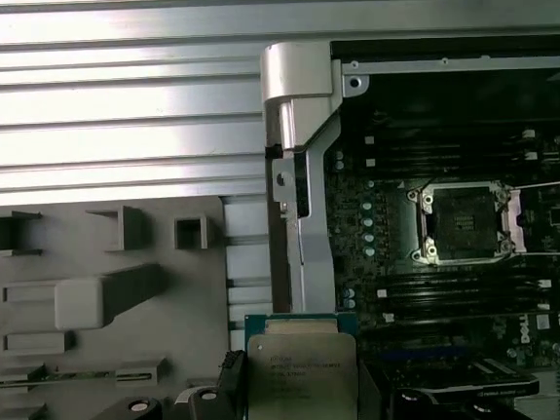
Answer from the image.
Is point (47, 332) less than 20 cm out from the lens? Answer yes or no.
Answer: no
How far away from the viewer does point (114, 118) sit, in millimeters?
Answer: From the viewpoint of this photo, point (114, 118) is 372 mm away.
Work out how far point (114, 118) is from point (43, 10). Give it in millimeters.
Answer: Taking depth into account, point (114, 118) and point (43, 10) are 130 mm apart.
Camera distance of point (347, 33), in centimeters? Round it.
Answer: Point (347, 33) appears at a camera distance of 38 cm.
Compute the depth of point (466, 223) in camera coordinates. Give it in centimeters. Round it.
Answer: Relative to the camera, point (466, 223) sits at a depth of 36 cm.
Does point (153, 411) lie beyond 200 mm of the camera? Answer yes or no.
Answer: no
